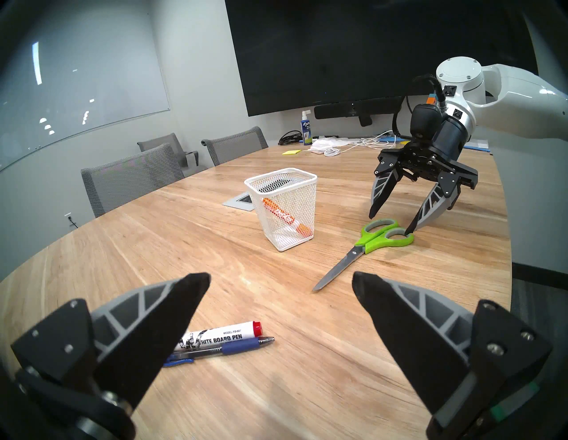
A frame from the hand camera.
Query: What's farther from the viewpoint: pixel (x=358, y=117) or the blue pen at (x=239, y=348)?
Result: Pixel (x=358, y=117).
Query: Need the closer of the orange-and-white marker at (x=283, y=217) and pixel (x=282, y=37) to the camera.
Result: The orange-and-white marker at (x=283, y=217).
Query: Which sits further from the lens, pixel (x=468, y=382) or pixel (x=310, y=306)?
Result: Pixel (x=310, y=306).
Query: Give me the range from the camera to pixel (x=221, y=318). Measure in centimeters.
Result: Approx. 25.5 centimetres.
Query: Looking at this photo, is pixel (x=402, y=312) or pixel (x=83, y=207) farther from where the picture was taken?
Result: Pixel (x=83, y=207).
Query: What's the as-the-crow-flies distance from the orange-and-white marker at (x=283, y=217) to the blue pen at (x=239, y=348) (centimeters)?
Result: Approx. 18.2 centimetres.
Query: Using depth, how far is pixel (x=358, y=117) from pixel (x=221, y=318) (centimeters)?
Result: Approx. 127.7 centimetres.
